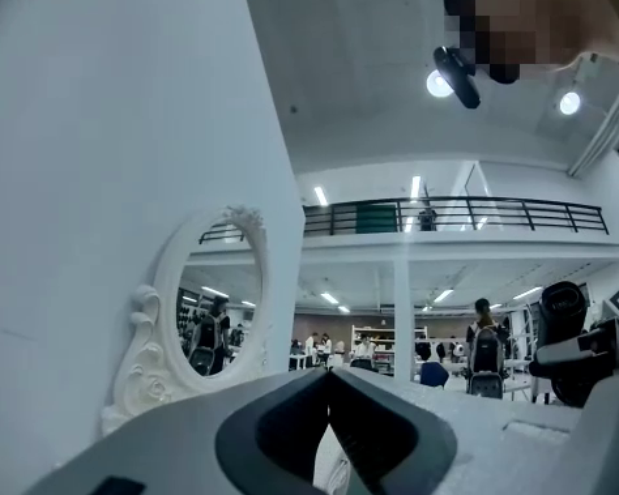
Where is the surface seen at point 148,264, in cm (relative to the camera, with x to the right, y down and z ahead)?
(-42.9, 3.6, 45.2)

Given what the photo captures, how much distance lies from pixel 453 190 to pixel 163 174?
5666 millimetres

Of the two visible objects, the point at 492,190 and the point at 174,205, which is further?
the point at 492,190

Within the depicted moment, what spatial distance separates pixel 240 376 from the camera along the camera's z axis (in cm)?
65.1

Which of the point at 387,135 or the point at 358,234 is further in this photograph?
the point at 387,135

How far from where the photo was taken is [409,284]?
2.672 meters

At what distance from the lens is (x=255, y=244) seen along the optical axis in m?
0.872

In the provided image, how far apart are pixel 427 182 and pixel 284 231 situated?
458.7 cm

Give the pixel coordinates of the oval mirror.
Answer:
[220, 323]

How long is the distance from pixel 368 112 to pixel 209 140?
419.7 cm

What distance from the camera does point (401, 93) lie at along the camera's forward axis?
319.1 cm

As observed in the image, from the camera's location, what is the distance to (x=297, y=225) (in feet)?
4.613

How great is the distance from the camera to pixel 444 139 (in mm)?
3516

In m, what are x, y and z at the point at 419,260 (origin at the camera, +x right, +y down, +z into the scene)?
(1.728, 0.184, 2.804)

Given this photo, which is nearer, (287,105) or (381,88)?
(381,88)

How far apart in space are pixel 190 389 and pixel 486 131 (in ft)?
18.782

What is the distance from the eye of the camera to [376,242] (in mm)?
3090

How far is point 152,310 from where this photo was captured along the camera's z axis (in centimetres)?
40.0
